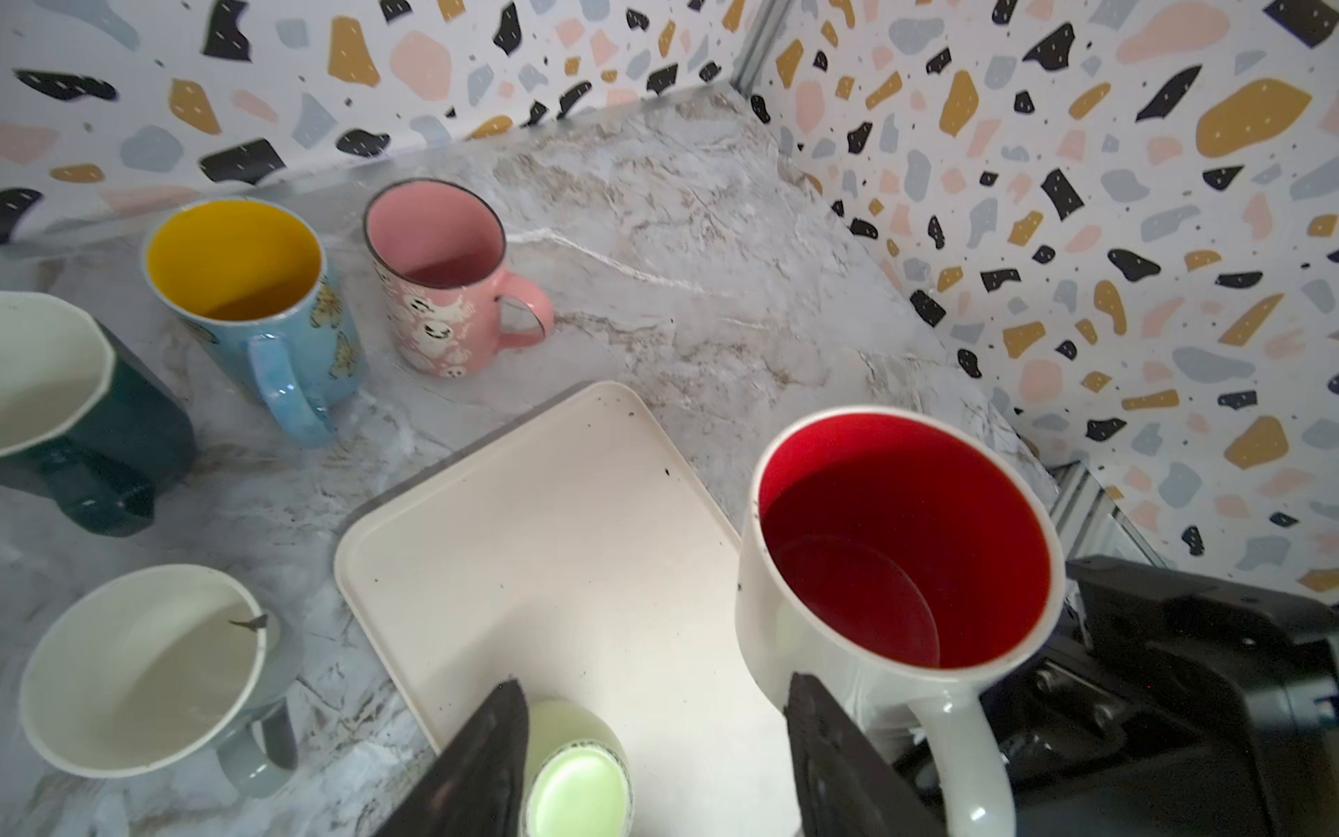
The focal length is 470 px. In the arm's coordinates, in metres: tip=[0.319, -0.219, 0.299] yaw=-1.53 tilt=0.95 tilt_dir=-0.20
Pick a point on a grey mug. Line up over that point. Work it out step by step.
Grey mug: pixel (144, 667)
Spot straight below the gripper: (530, 689)
Gap right in the image ≈ -0.210 m
Gap up in the image ≈ 0.014 m
Image right, in the arm's axes = (cos(yaw), sin(yaw)) = (cos(-1.53), sin(-1.53)) = (0.041, -0.999)
Image up, in the arm's axes = (-sin(yaw), cos(yaw)) = (0.999, 0.041)
Move = gap right * image right + gap up * image up = -0.210 * (0.041, -0.999) + 0.014 * (0.999, 0.041) = (0.005, 0.210) m
Goal = tip + move = (0.319, -0.219) + (0.005, 0.210) = (0.324, -0.009) m
Length of the move = sqrt(0.005^2 + 0.210^2) = 0.210 m
Lined up before the move (within 0.02 m)? 0.210 >= 0.02, so no
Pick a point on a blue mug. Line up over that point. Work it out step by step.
Blue mug: pixel (252, 305)
Spot straight below the gripper: (530, 689)
Gap right in the image ≈ -0.213 m
Gap up in the image ≈ 0.223 m
Image right, in the arm's axes = (cos(yaw), sin(yaw)) = (cos(-1.53), sin(-1.53)) = (0.041, -0.999)
Image up, in the arm's axes = (-sin(yaw), cos(yaw)) = (0.999, 0.041)
Move = gap right * image right + gap up * image up = -0.213 * (0.041, -0.999) + 0.223 * (0.999, 0.041) = (0.214, 0.222) m
Goal = tip + move = (0.319, -0.219) + (0.214, 0.222) = (0.533, 0.003) m
Length of the move = sqrt(0.214^2 + 0.222^2) = 0.308 m
Lined up before the move (within 0.02 m)? 0.308 >= 0.02, so no
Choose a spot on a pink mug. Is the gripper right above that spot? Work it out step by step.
Pink mug: pixel (434, 291)
Spot straight below the gripper: (530, 689)
Gap right in the image ≈ -0.094 m
Gap up in the image ≈ 0.216 m
Image right, in the arm's axes = (cos(yaw), sin(yaw)) = (cos(-1.53), sin(-1.53)) = (0.041, -0.999)
Image up, in the arm's axes = (-sin(yaw), cos(yaw)) = (0.999, 0.041)
Move = gap right * image right + gap up * image up = -0.094 * (0.041, -0.999) + 0.216 * (0.999, 0.041) = (0.212, 0.103) m
Goal = tip + move = (0.319, -0.219) + (0.212, 0.103) = (0.531, -0.116) m
Length of the move = sqrt(0.212^2 + 0.103^2) = 0.236 m
Lined up (within 0.02 m)? 0.236 >= 0.02, so no
